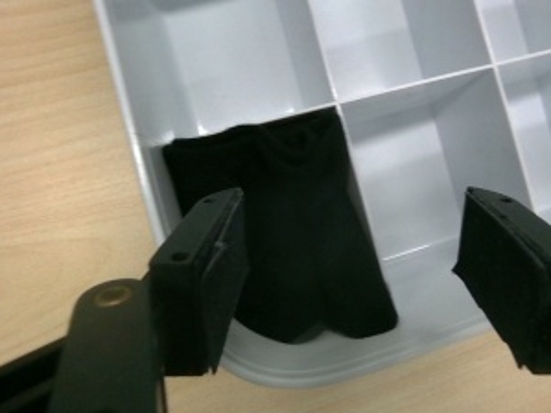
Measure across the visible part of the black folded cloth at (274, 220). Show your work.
True size ≈ 7.3 cm
Edges: (247, 125), (309, 337)
Size in pixels = √((309 - 247)² + (337 - 125)²) = 221 px
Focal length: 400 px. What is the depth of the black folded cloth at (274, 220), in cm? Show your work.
Depth = focal length × true size / size in pixels = 400 × 7.3 / 221 = 13.2 cm
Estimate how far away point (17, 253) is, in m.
0.168
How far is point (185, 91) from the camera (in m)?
0.180
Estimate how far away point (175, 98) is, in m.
0.173
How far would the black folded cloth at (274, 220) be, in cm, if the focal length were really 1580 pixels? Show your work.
Depth = focal length × true size / size in pixels = 1580 × 7.3 / 221 = 52.2 cm
